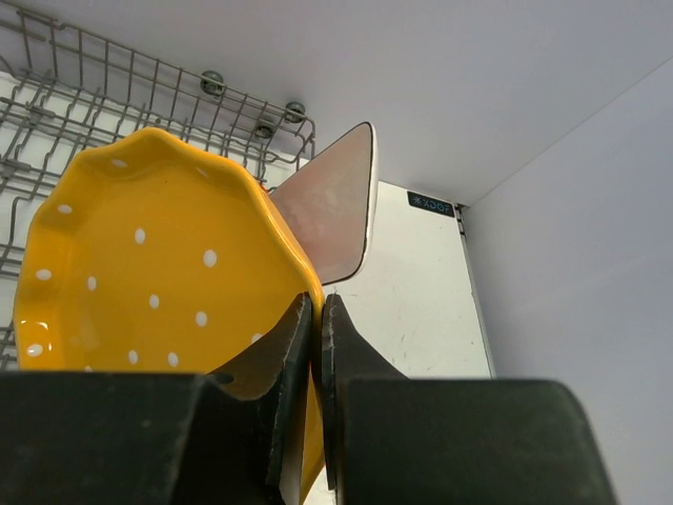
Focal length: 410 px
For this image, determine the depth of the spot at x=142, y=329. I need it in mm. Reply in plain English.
Along the camera's viewing axis, the spot at x=142, y=329 is 194 mm out.
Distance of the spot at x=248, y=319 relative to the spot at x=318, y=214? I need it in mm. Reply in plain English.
The spot at x=318, y=214 and the spot at x=248, y=319 sit about 271 mm from each other.
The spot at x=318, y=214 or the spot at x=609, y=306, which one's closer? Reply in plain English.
Of the spot at x=609, y=306 and the spot at x=318, y=214, nearest the camera position is the spot at x=318, y=214.
